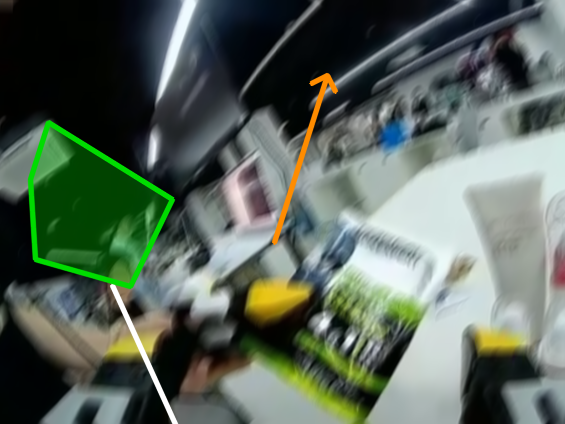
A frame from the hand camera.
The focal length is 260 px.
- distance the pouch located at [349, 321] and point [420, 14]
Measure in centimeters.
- The estimated distance from point [420, 14] to the pouch located at [349, 321] is 489.4 centimetres.
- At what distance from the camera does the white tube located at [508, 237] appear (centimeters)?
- The picture puts the white tube located at [508, 237] at a depth of 13.1 centimetres.
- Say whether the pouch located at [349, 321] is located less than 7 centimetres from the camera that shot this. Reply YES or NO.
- NO.
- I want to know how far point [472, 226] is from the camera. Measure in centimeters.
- The distance from the camera to point [472, 226] is 43.3 centimetres.
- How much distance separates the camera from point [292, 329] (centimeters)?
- The z-distance from the camera to point [292, 329] is 17.4 centimetres.
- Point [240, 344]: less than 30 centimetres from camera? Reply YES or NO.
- YES.
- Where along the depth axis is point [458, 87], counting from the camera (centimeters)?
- The distance from the camera to point [458, 87] is 355.7 centimetres.
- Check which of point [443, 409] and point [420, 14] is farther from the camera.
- Of point [443, 409] and point [420, 14], the one sitting further away is point [420, 14].
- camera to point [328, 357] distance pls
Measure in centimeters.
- Looking through the camera, point [328, 357] is about 15.0 centimetres away.
